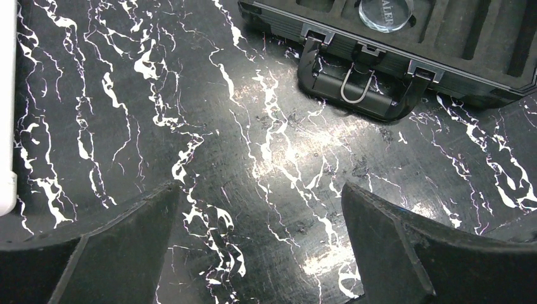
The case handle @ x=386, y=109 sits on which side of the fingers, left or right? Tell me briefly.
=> Going by the photo, right.
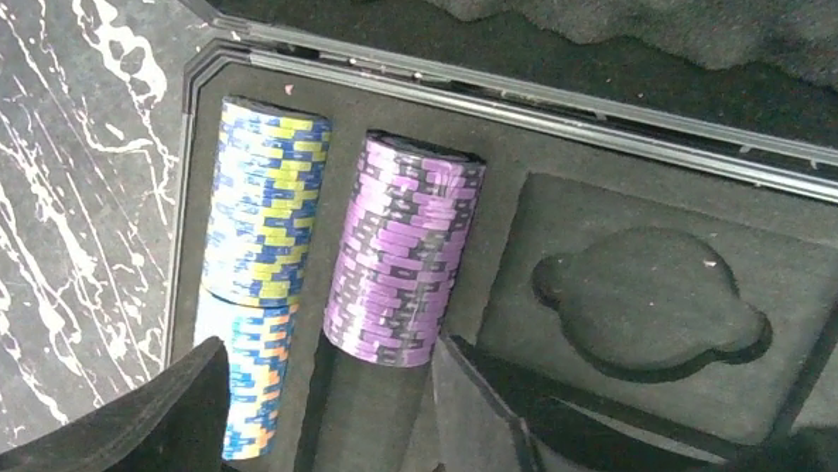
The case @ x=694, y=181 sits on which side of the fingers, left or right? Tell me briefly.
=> Going by the photo, right.
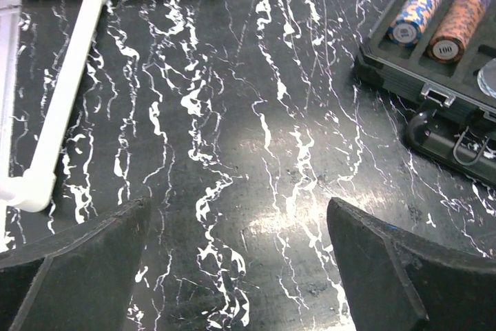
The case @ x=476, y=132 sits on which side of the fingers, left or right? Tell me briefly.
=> Going by the photo, right.
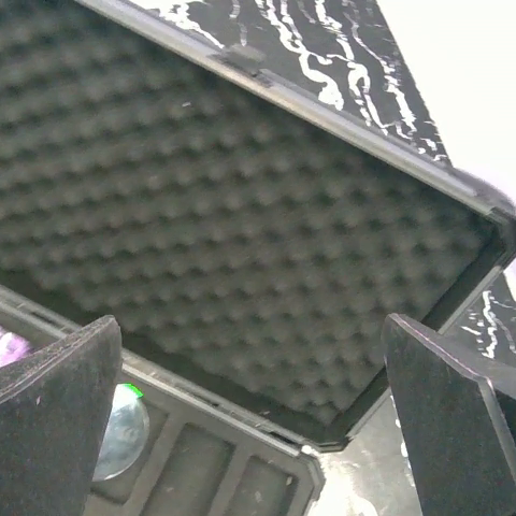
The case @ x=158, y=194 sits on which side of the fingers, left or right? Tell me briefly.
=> Going by the photo, left.
